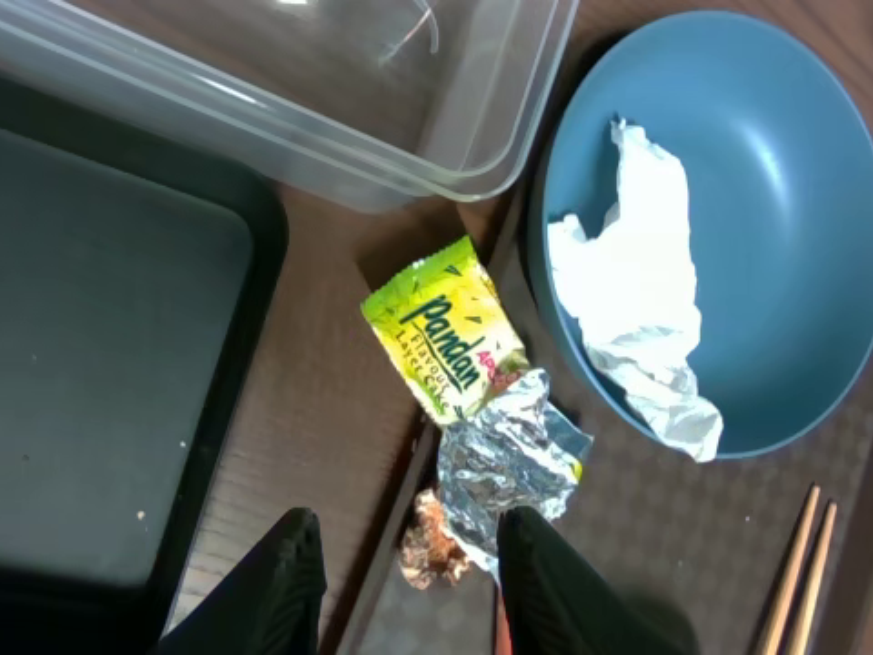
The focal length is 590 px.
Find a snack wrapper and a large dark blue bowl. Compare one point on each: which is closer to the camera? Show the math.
Snack wrapper: at (437, 319), depth ≈ 24.7 cm
Large dark blue bowl: at (737, 99), depth ≈ 30.3 cm
Depths: 24.7 < 30.3
Closer to the camera: snack wrapper
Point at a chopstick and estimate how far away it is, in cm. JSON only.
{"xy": [777, 619], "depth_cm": 33.3}
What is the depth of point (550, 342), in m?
0.29
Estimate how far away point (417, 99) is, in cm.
27.0
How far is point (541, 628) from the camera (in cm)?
7.2
